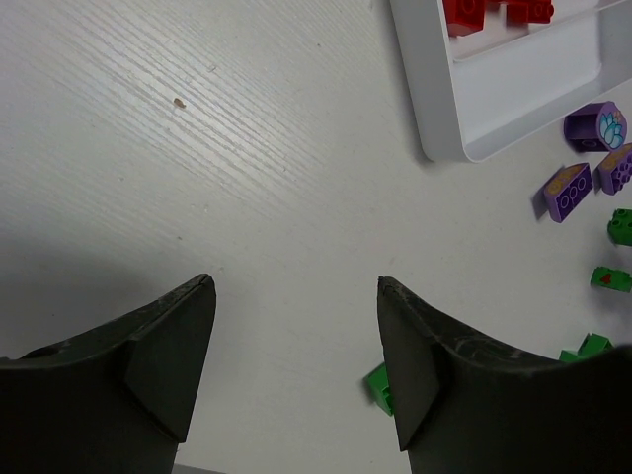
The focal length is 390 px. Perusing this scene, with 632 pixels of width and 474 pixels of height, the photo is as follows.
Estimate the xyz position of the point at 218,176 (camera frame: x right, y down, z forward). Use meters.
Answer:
(-0.056, -0.040, 0.242)

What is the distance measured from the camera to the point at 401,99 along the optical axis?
29.6 centimetres

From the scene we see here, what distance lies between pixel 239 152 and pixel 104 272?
0.350 feet

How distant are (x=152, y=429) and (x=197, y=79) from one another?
0.19 m

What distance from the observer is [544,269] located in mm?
435

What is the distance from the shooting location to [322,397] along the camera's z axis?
0.32 meters

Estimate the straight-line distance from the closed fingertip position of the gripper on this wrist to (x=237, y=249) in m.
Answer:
0.12

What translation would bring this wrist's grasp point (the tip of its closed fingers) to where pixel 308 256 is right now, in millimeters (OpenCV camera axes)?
(5, -5, 134)

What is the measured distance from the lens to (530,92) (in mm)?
363

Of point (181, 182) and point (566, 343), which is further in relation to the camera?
point (566, 343)

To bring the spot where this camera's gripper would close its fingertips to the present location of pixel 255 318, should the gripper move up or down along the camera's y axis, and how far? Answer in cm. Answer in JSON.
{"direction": "down", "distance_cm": 3.8}

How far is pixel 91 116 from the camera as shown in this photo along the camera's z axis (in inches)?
8.02

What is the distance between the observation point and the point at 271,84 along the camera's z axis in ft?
0.81

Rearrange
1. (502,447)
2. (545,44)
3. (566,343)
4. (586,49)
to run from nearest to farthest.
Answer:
(502,447)
(545,44)
(586,49)
(566,343)

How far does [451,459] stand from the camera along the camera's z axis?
7.6 centimetres

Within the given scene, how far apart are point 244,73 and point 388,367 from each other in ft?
0.63

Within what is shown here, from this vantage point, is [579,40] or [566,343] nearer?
[579,40]

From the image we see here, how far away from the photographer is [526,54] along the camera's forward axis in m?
0.35

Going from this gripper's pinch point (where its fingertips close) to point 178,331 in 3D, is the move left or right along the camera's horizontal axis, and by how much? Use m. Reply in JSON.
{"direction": "left", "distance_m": 0.031}

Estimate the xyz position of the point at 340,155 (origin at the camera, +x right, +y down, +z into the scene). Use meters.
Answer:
(0.023, -0.061, 0.280)

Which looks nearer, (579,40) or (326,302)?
(326,302)

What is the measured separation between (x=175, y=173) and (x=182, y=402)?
0.499ft

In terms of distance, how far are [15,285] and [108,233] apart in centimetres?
5.2

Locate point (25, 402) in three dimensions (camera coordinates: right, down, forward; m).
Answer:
(-0.038, 0.022, 0.052)

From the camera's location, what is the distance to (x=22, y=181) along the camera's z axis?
0.20 metres

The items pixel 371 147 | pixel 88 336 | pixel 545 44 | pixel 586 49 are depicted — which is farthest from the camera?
pixel 586 49

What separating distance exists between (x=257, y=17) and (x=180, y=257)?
154mm
